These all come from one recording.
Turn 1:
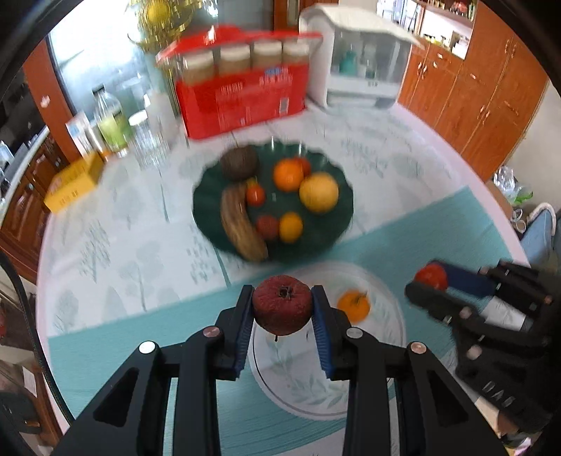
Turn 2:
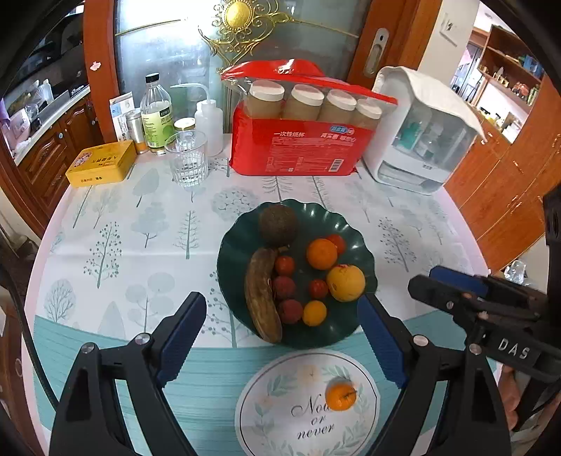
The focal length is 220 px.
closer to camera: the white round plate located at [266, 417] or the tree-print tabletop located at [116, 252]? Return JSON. {"answer": "white round plate"}
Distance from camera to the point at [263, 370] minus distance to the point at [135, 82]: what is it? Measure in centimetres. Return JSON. {"answer_cm": -10.8}
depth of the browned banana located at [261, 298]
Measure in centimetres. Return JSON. {"answer_cm": 25.2}
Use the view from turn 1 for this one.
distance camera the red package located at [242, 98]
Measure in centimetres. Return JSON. {"answer_cm": 35.8}
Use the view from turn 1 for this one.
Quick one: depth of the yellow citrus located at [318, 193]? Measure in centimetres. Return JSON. {"answer_cm": 28.4}
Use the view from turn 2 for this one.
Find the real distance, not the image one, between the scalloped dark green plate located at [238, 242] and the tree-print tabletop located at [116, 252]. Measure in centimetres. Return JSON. {"answer_cm": 21.9}
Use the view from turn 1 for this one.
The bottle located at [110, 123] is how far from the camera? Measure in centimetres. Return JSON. {"answer_cm": 32.7}
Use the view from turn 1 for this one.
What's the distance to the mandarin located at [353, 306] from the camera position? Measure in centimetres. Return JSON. {"answer_cm": 22.4}
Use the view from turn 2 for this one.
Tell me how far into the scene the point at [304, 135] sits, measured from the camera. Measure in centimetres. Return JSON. {"answer_cm": 34.9}
